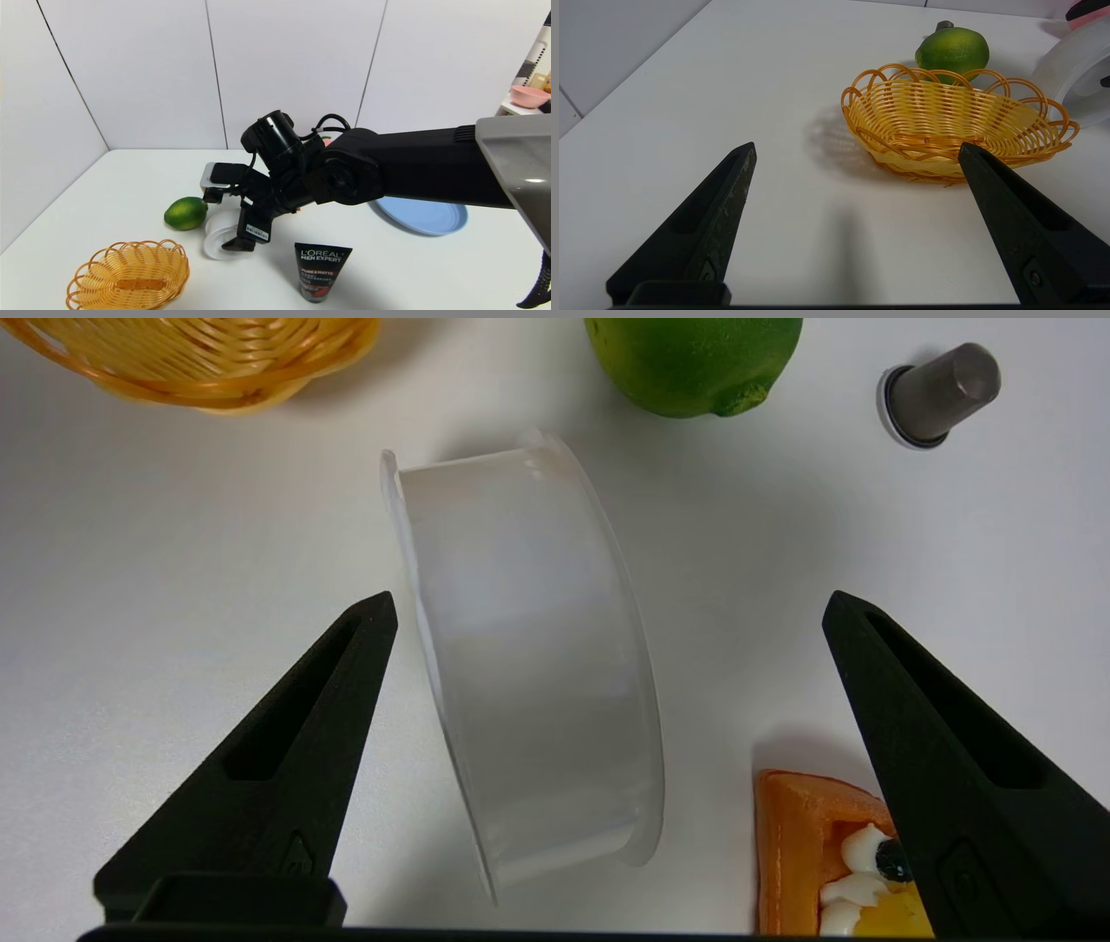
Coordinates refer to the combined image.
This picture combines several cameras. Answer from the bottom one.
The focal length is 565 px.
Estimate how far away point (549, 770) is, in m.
0.095
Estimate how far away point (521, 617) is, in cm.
9.3
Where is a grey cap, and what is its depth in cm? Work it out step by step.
Pixel: (940, 390)
Edge pixels: (928, 360), (951, 429)
Size in the image = √((951 − 928)² + (429 − 360)²) = 73 px
Real size ≈ 2.8 cm
Depth = focal length × real size / size in the image = 565 × 2.8 / 73 = 21.7 cm
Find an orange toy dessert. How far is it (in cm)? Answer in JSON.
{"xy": [806, 847], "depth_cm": 18.4}
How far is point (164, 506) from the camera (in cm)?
17.1
